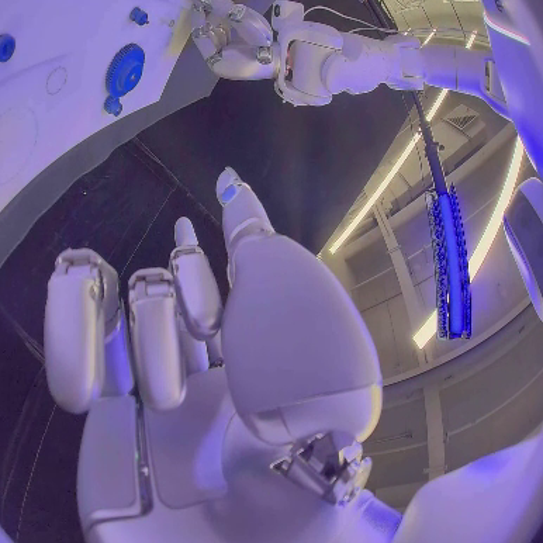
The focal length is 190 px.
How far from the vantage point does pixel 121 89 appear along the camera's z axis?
13.9 centimetres

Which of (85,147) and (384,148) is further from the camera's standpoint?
(384,148)

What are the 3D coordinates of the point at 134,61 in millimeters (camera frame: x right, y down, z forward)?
(-153, -199, 126)

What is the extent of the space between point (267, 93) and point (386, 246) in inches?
99.30

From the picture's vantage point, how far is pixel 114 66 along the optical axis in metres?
0.11

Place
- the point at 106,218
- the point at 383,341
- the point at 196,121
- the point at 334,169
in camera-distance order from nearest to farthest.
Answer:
1. the point at 106,218
2. the point at 196,121
3. the point at 334,169
4. the point at 383,341

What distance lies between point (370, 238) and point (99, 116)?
3111 mm

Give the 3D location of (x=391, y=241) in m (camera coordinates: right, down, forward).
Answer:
(1.532, -0.274, 2.165)

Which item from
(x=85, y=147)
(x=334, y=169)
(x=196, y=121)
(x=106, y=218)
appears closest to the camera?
(x=85, y=147)

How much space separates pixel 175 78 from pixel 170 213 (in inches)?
27.53

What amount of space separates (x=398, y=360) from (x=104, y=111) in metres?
2.83

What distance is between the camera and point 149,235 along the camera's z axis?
2.452 ft

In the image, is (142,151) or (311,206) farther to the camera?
(311,206)

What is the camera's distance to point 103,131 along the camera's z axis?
0.17 m

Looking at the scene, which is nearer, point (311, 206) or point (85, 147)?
point (85, 147)

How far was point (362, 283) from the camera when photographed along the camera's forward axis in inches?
107.39

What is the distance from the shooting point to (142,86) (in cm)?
19.6

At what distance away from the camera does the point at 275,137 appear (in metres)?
0.86

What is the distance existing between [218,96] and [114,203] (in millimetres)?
617

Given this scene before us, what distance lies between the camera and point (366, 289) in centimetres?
265.2

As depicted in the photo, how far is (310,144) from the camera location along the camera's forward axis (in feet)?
2.95

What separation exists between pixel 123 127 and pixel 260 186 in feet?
2.80

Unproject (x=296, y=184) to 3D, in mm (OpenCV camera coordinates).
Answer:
(148, -393, 1044)
